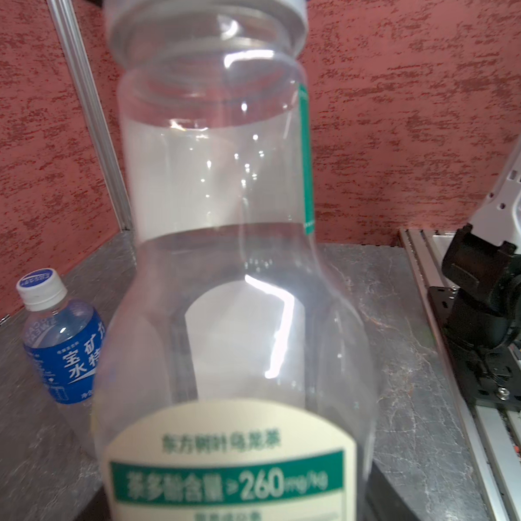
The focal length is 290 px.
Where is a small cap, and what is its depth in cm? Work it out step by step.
Pixel: (41, 288)
Opposite edges: (32, 272), (50, 308)
Size in the image = sqrt((50 - 32)^2 + (308 - 272)^2) = 40 px
Actual size: about 3.3 cm
Depth = focal length * actual size / size in the image = 290 * 3.3 / 40 = 23.9 cm
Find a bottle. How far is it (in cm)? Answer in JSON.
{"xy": [64, 330], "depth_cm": 25.1}
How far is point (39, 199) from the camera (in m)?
0.62
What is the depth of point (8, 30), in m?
0.54
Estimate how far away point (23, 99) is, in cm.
57.3
